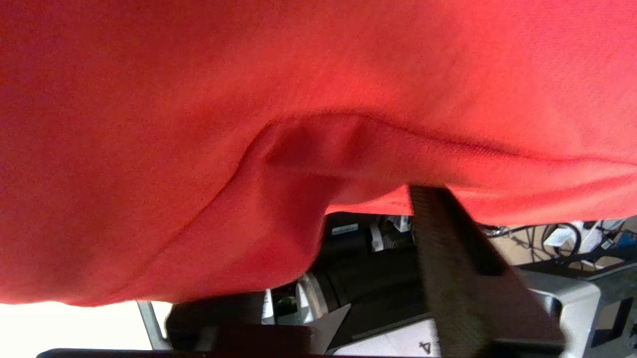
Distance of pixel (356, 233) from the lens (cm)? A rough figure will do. 52 centimeters.
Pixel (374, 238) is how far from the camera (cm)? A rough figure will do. 54 centimeters.
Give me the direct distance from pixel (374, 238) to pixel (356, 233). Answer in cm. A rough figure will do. 4 centimeters.
